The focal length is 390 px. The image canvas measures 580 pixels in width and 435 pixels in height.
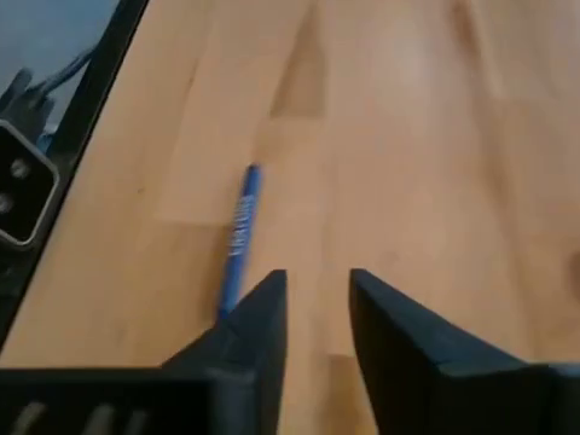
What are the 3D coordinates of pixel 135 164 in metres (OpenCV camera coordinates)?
(-0.080, -0.027, 0.203)

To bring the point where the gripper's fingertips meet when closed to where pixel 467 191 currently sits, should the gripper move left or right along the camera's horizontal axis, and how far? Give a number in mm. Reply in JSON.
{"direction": "right", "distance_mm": 75}

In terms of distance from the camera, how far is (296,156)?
0.661ft

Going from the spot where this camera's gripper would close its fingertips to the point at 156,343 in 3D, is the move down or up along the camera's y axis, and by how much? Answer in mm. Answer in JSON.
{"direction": "down", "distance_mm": 33}

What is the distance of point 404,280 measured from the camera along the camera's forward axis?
0.167 m

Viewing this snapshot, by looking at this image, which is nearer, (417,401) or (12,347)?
(417,401)

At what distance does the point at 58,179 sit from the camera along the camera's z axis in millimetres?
187

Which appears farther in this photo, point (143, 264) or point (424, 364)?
point (143, 264)

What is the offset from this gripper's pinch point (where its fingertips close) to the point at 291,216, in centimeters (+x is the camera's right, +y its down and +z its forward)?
(-0.8, -1.9, 7.5)

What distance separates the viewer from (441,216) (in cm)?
18.1

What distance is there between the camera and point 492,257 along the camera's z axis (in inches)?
6.71

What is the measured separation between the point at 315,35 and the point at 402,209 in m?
0.133

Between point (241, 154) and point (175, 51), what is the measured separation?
0.314 ft

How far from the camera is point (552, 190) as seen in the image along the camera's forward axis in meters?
0.186

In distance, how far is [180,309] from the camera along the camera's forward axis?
16.5 cm

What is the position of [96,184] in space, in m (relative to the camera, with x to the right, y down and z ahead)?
(-0.099, -0.017, 0.198)

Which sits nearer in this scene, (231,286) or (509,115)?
(231,286)

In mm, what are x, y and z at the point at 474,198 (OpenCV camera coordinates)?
(87, -9, 185)

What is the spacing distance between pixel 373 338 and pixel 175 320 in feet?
0.342

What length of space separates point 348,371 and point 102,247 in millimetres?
123

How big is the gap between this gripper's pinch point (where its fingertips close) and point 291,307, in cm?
5.8

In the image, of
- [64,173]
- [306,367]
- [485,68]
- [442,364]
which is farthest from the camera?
[485,68]

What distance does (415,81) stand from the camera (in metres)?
0.224

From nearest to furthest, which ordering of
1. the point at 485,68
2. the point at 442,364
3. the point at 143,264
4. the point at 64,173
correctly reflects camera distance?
the point at 442,364 → the point at 143,264 → the point at 64,173 → the point at 485,68

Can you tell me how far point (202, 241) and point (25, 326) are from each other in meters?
0.082

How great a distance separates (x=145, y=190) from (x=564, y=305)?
194 mm

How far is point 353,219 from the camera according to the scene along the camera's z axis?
182 millimetres
